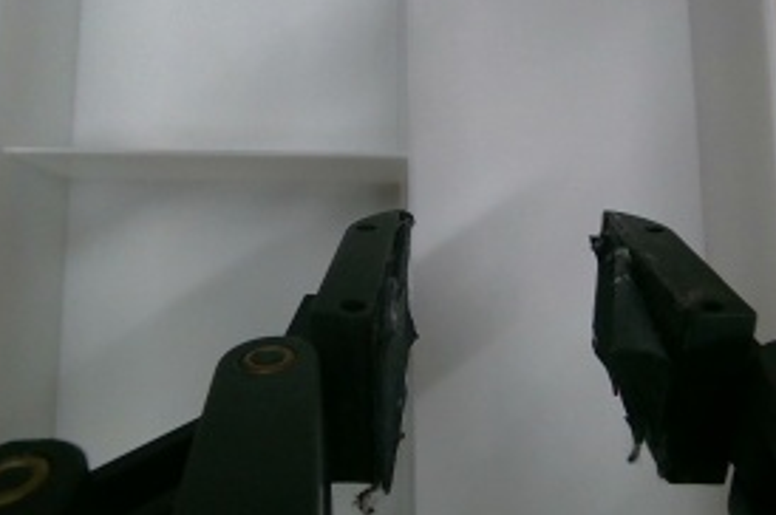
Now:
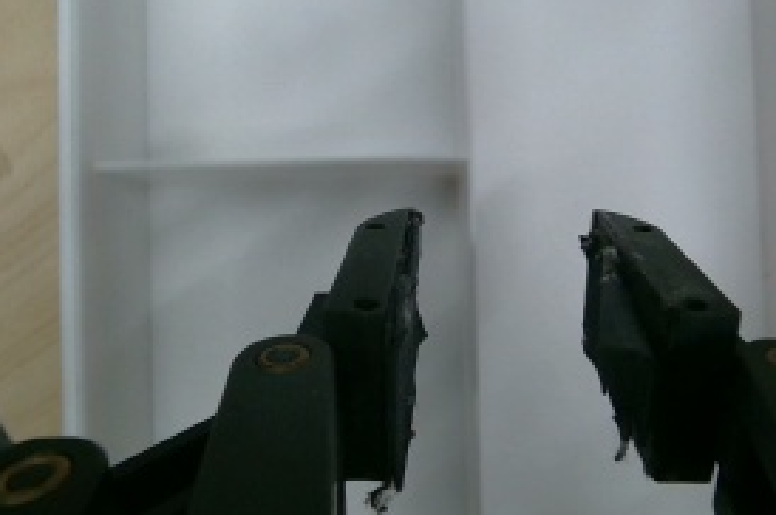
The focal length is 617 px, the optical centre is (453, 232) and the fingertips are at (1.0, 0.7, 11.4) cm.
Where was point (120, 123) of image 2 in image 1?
[40, 110]
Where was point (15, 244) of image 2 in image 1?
out of view
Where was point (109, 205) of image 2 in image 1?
[19, 192]
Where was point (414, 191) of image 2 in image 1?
[353, 195]
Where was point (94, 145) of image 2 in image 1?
[7, 130]
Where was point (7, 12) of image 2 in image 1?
out of view
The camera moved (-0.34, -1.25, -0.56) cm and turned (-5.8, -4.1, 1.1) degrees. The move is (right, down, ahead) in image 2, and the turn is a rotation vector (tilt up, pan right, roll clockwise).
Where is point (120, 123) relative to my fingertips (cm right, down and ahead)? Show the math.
Match in image 1: (40, 110)
Lens distortion: small
Without the rotation = (40, 110) rotated by (5.8, 4.1, -1.1) degrees = (89, 58)
Parallax in y = 58 - 123 = -65 px
Pixels from centre = 58 - 232 = -174 px
Depth = (focal length * move down - pixels from centre * move ahead) / parallax = (617 * (-1.25) - (-174) * (-0.56)) / (-65) = (-771.25 - 97.44) / (-65) = -868.69 / (-65) = 13.4 cm
Right of the camera = (x - centre x) * depth / focal length = (120 - 453) * 13.4 / 617 = -7.2 cm
Down from the camera = (y - centre y) * depth / focal length = (123 - 232) * 13.4 / 617 = -2.4 cm
Offset = (right, down, depth) - fingertips = (-7.2, -2.4, 13.4) - (1.0, 0.7, 11.4) = (-8.2, -3.1, 2.0) cm
Between the fingers? no
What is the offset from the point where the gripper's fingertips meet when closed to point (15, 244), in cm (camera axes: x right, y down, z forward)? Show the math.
Match in image 1: out of view, so can't triangulate
Depth by eye ~ 14.6 cm
Right of the camera = (x - centre x) * depth / focal length = (15 - 453) * 14.6 / 617 = -10.4 cm
Down from the camera = (y - centre y) * depth / focal length = (244 - 232) * 14.6 / 617 = 0.3 cm
Offset = (right, down, depth) - fingertips = (-10.4, 0.3, 14.6) - (1.0, 0.7, 11.4) = (-11.4, -0.4, 3.2) cm
Between the fingers? no
